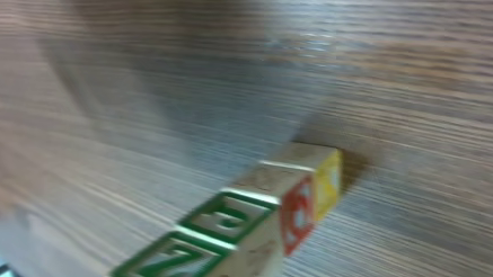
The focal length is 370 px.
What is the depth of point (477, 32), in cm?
13.6
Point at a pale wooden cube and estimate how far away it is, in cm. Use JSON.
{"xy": [315, 159], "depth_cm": 17.6}
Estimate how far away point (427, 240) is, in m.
0.180
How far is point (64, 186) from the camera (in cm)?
38.6
